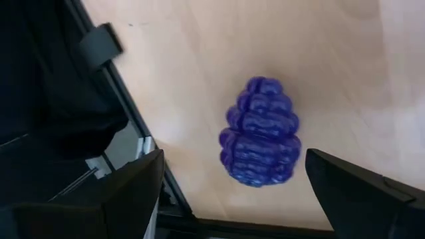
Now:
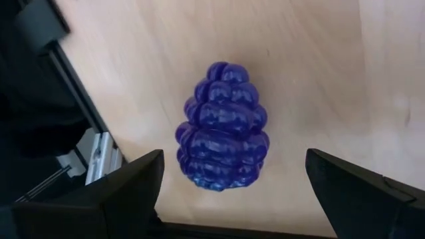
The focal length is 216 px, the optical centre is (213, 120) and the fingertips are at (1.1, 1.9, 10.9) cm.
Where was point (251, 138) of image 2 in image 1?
[286, 142]
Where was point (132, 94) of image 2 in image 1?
[174, 102]
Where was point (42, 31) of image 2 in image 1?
[99, 52]
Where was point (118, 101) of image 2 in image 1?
[161, 109]
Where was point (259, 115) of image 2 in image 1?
[293, 121]
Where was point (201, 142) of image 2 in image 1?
[244, 145]
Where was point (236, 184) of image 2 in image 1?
[273, 181]
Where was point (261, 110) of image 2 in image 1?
[293, 116]
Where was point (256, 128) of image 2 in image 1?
[291, 133]
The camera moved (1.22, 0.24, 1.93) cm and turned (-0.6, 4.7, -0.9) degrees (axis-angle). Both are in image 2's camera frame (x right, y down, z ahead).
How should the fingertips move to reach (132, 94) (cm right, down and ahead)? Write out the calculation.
Match in image 1: (174, 102)
Lens distortion: small
Corrected for the turn = (174, 102) rotated by (0.6, -4.7, 0.9) degrees = (156, 99)
Parallax in x = 156 - 132 = 24 px
Pixels from centre = 156 - 213 = -57 px
Depth = (focal length · move right - pixels from centre · move ahead) / parallax = (216 · 1.22 - (-57) · 1.93) / 24 = (263.52 - (-110.01)) / 24 = 373.53 / 24 = 15.6 cm
Right of the camera = (x - centre x) · depth / focal length = (132 - 213) · 15.6 / 216 = -5.8 cm
Down from the camera = (y - centre y) · depth / focal length = (94 - 120) · 15.6 / 216 = -1.9 cm
Offset = (right, down, depth) - fingertips = (-5.8, -1.9, 15.6) - (1.1, 1.9, 10.9) = (-6.9, -3.8, 4.7) cm
Between the fingers? no
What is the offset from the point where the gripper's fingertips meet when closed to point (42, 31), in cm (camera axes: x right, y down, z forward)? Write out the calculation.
Match in image 1: (99, 52)
Lens distortion: small
Corrected for the turn = (99, 52) rotated by (0.6, -4.7, 0.9) degrees = (76, 44)
Parallax in x = 76 - 42 = 34 px
Pixels from centre = 76 - 213 = -137 px
Depth = (focal length · move right - pixels from centre · move ahead) / parallax = (216 · 1.22 - (-137) · 1.93) / 34 = (263.52 - (-264.41)) / 34 = 527.93 / 34 = 15.5 cm
Right of the camera ≈ -12.5 cm
Down from the camera ≈ -6.5 cm
Offset = (right, down, depth) - fingertips = (-12.5, -6.5, 15.5) - (1.1, 1.9, 10.9) = (-13.6, -8.4, 4.6) cm
Between the fingers? no
